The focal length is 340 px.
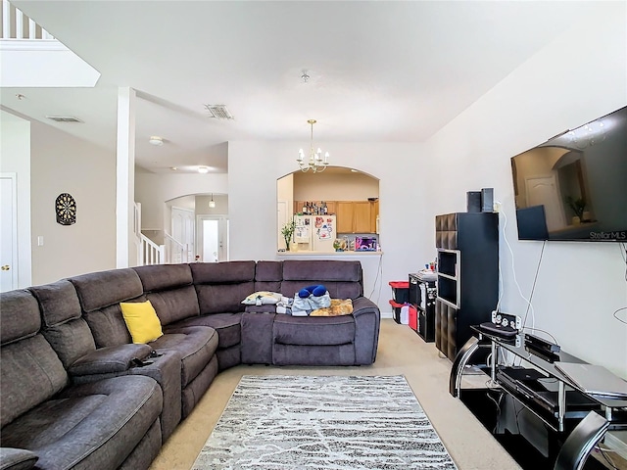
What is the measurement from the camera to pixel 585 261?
2.30 metres

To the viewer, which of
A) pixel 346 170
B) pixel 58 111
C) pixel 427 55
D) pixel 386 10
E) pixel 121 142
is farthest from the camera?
pixel 346 170

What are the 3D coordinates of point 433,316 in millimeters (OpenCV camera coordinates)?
(1522, 1038, 4340)

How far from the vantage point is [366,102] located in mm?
3840

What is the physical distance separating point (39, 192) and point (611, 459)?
260 inches

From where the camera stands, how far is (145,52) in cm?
279

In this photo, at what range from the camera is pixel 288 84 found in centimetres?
337

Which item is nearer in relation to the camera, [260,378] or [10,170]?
[260,378]

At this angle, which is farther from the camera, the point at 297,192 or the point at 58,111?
the point at 297,192

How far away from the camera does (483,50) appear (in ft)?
8.94

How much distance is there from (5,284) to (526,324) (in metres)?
6.25

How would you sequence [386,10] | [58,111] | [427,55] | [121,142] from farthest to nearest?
[58,111]
[121,142]
[427,55]
[386,10]

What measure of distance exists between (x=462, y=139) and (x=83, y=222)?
5887mm

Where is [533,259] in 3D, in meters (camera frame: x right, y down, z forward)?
(1.84, 0.21, 2.87)

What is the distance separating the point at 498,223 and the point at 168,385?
10.4ft

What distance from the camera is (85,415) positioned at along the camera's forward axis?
5.40ft

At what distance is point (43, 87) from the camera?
360cm

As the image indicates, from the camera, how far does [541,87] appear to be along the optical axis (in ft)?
9.02

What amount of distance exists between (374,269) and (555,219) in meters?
3.46

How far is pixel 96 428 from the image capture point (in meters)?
1.50

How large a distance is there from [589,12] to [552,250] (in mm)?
1623

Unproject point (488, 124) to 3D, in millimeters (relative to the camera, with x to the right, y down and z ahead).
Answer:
(1841, -1160, 3602)

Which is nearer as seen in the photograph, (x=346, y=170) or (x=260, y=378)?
(x=260, y=378)
